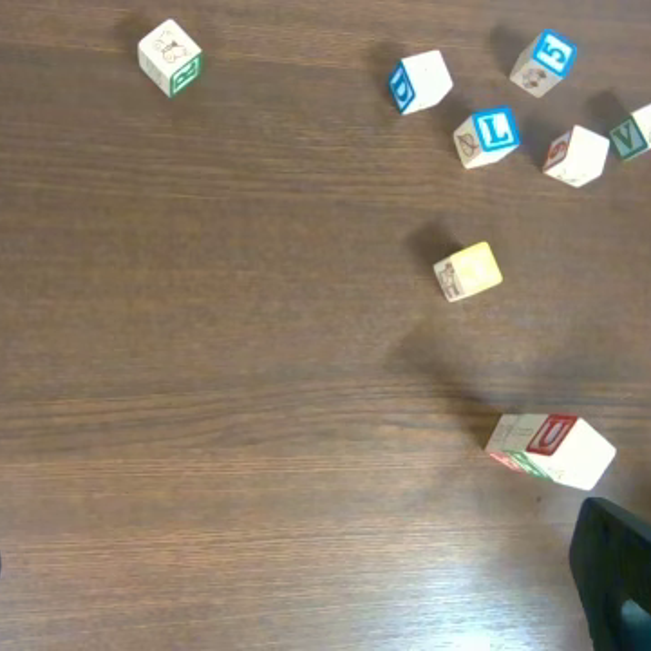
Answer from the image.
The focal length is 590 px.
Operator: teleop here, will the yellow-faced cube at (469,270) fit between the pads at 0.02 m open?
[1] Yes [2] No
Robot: 2
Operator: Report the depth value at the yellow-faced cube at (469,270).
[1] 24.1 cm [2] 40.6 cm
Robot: 2
